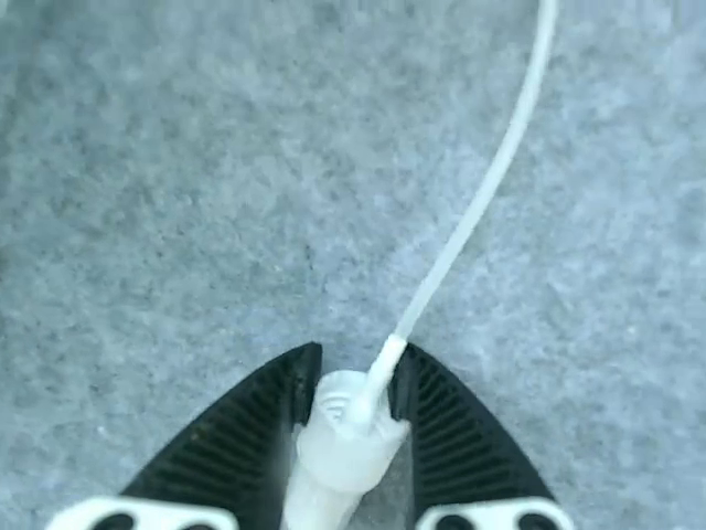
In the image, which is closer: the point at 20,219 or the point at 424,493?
the point at 424,493

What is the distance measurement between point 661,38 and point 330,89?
0.218ft

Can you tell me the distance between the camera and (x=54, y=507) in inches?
5.55

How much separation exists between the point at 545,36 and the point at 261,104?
6.0cm

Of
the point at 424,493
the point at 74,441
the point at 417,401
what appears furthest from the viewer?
the point at 74,441

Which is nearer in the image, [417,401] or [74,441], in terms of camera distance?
[417,401]

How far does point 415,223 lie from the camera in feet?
0.363

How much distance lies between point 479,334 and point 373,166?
4.5 cm

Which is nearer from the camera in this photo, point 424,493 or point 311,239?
point 424,493

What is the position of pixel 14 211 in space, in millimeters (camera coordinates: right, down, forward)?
(-85, -13, 121)

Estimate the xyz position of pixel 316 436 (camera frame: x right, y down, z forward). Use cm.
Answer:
(-1.1, 3.8, 10.9)

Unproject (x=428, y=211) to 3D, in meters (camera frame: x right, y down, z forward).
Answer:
(0.014, -0.012, 0.110)

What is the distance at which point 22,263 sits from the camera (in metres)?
0.124

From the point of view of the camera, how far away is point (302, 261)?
0.379 ft

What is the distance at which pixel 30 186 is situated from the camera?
11.9 centimetres

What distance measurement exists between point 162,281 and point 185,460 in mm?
50

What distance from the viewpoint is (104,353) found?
0.127m

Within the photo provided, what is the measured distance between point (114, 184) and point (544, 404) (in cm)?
11.3

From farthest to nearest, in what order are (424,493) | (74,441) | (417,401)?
(74,441)
(417,401)
(424,493)

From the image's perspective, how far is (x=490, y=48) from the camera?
0.101m

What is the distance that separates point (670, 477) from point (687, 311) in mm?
41

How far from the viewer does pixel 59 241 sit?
4.78 inches

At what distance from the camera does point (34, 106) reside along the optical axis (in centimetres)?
11.4
